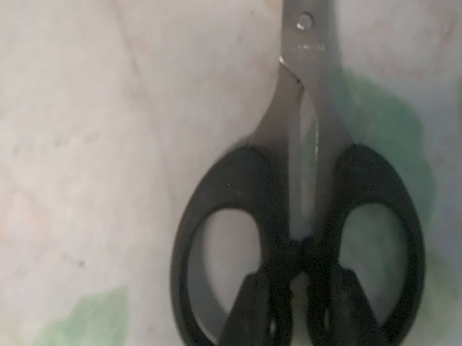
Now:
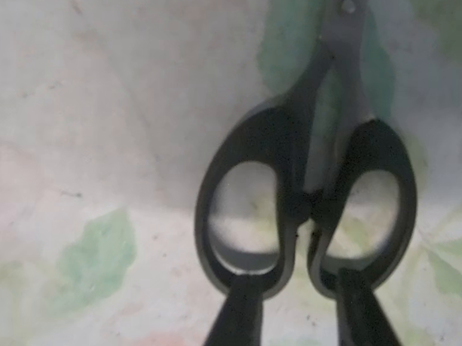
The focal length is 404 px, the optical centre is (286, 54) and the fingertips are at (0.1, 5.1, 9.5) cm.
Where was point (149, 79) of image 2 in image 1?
[187, 150]
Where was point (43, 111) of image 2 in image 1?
[72, 164]
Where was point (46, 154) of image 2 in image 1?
[60, 211]
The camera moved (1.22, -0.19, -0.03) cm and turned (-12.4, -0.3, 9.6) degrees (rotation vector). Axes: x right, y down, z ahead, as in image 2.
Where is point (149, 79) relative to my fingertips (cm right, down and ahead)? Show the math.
Same point in image 1: (187, 150)
Lens distortion: small
Without the rotation = (187, 150) rotated by (12.4, 0.3, -9.6) degrees = (202, 76)
Disparity in x = 202 − 149 = 53 px
Pixels from centre = 202 − 286 = -84 px
Depth = (focal length × move right − pixels from centre × move ahead) ÷ disparity = (404 × 1.22 − (-84) × (-0.03)) ÷ 53 = (492.88 − 2.52) ÷ 53 = 490.36 ÷ 53 = 9.3 cm
Right of the camera = (x − centre x) × depth ÷ focal length = (149 − 286) × 9.3 ÷ 404 = -3.2 cm
Down from the camera = (y − centre y) × depth ÷ focal length = (79 − 54) × 9.3 ÷ 404 = 0.6 cm
From the fingertips = (right, down, depth) − fingertips = (-3.2, 0.6, 9.3) − (0.1, 5.1, 9.5) = (-3.3, -4.5, -0.2) cm
Between the fingers? no
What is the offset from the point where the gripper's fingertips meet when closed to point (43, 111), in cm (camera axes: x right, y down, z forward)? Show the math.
Same point in image 1: (72, 164)
Lens distortion: small
Without the rotation = (72, 164) rotated by (12.4, 0.3, -9.6) degrees = (97, 106)
Disparity in x = 97 − 43 = 54 px
Pixels from centre = 97 − 286 = -189 px
Depth = (focal length × move right − pixels from centre × move ahead) ÷ disparity = (404 × 1.22 − (-189) × (-0.03)) ÷ 54 = (492.88 − 5.67) ÷ 54 = 487.21 ÷ 54 = 9.0 cm
Right of the camera = (x − centre x) × depth ÷ focal length = (43 − 286) × 9.0 ÷ 404 = -5.4 cm
Down from the camera = (y − centre y) × depth ÷ focal length = (111 − 54) × 9.0 ÷ 404 = 1.3 cm
From the fingertips = (right, down, depth) − fingertips = (-5.4, 1.3, 9.0) − (0.1, 5.1, 9.5) = (-5.5, -3.8, -0.5) cm
Between the fingers? no
